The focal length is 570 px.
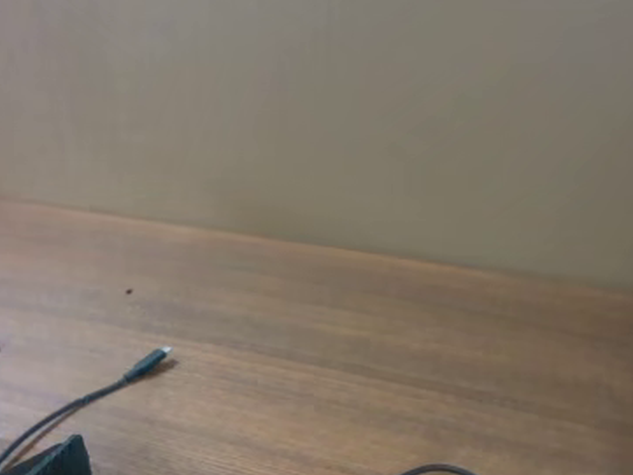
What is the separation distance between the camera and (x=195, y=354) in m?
0.46

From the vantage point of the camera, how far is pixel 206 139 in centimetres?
67.2

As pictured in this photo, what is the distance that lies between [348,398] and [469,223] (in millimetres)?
273

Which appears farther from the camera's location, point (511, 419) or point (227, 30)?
point (227, 30)

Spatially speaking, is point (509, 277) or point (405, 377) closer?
point (405, 377)

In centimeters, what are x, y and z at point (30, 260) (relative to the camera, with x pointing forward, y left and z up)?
(62.5, 30.0, -2.5)

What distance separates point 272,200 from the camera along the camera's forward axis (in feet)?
2.20

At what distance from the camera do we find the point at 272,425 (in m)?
0.38

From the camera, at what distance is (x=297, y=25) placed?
1.932 ft

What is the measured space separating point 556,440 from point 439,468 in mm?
87

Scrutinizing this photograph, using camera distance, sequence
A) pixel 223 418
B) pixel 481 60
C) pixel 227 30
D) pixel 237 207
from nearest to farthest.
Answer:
pixel 223 418, pixel 481 60, pixel 227 30, pixel 237 207

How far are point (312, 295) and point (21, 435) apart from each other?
0.27m

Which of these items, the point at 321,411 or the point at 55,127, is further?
the point at 55,127

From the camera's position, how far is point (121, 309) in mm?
524

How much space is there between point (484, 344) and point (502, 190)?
0.596ft

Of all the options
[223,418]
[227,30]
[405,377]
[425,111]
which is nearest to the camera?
[223,418]

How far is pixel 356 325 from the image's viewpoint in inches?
19.70

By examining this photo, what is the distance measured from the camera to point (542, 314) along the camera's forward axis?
51.7 cm

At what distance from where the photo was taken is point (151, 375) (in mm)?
432

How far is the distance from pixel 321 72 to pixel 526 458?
1.376 ft

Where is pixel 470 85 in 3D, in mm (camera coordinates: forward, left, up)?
(549, -151, 148)

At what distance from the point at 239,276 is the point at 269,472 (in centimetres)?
27.6

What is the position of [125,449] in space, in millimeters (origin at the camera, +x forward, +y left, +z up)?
(359, 118, -133)
